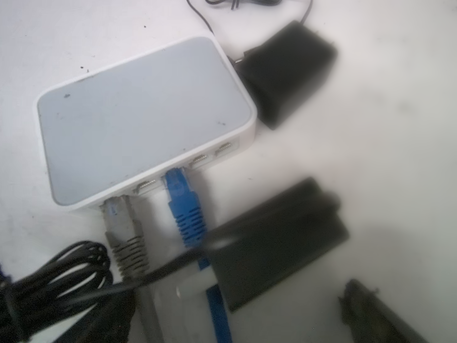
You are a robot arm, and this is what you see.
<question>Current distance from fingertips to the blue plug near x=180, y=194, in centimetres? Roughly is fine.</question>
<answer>5</answer>
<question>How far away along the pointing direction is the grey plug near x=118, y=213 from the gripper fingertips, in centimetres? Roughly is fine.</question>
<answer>2</answer>
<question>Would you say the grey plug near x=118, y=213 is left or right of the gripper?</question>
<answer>left</answer>
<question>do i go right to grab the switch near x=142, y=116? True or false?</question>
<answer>False</answer>
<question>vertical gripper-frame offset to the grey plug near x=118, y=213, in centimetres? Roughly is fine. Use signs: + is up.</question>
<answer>3</answer>
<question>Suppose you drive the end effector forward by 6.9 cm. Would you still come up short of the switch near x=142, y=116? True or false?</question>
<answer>False</answer>
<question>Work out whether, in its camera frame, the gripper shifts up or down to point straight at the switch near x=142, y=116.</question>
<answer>up</answer>
